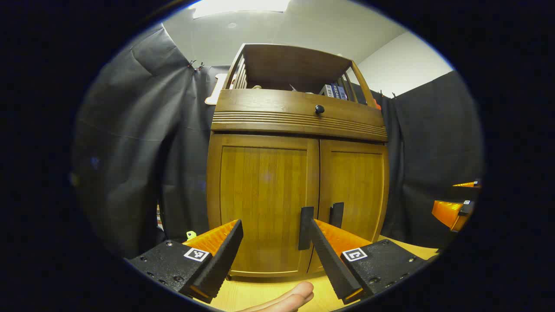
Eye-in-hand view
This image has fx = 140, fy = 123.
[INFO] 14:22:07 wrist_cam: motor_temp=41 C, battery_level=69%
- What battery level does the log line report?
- The log line reports a battery level of 69%.
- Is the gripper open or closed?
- It is open.
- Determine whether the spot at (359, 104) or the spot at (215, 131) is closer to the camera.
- the spot at (215, 131)
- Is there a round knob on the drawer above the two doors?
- Yes, there is a dark round knob on the drawer.
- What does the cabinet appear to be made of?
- The cabinet appears to be made of wood.
